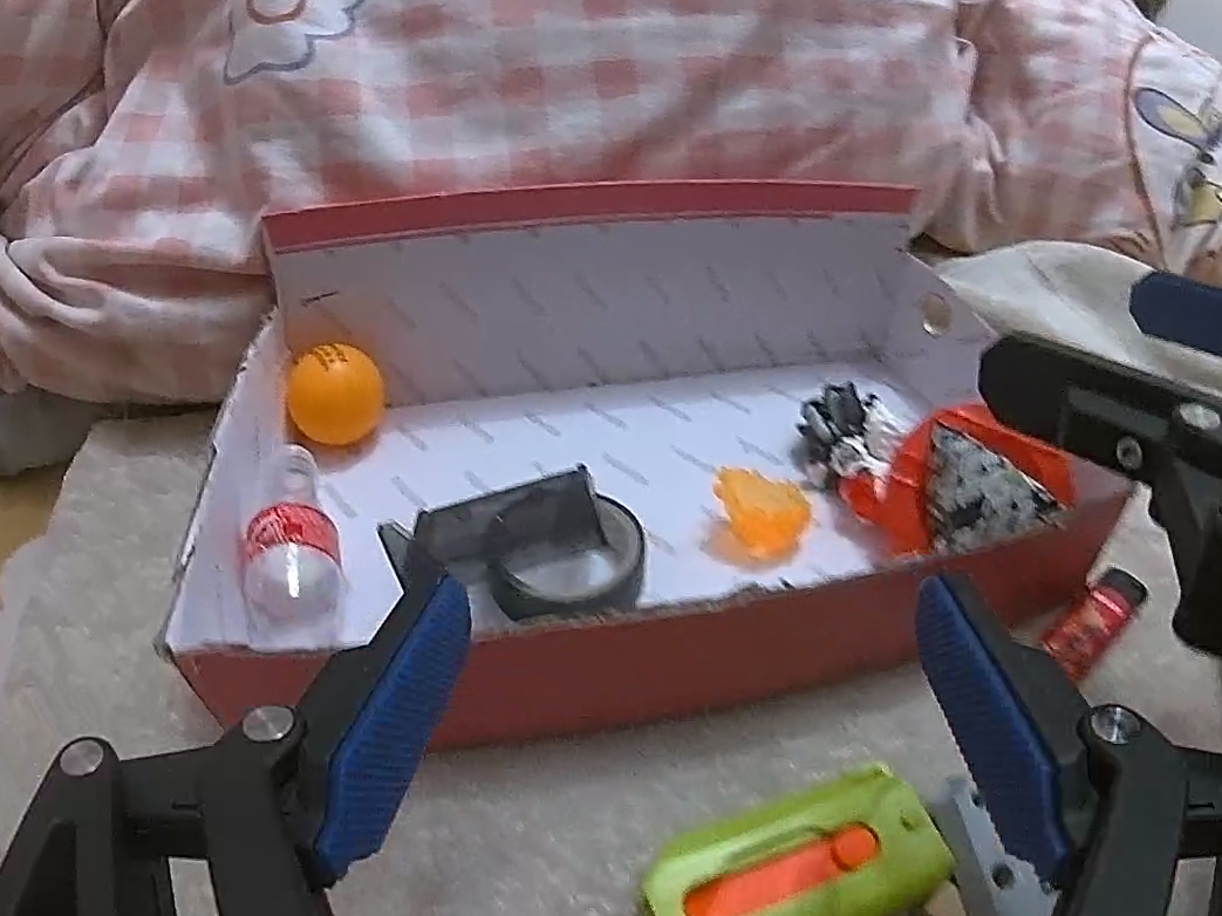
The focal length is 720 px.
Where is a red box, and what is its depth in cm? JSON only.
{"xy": [581, 210], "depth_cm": 26.7}
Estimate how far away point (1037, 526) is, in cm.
18.4
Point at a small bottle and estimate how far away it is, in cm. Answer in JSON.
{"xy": [291, 546], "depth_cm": 17.9}
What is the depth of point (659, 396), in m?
0.307
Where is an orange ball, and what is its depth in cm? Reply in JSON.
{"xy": [335, 394], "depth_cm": 24.5}
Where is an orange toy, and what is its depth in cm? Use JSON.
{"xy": [763, 511], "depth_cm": 22.9}
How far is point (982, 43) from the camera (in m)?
0.466
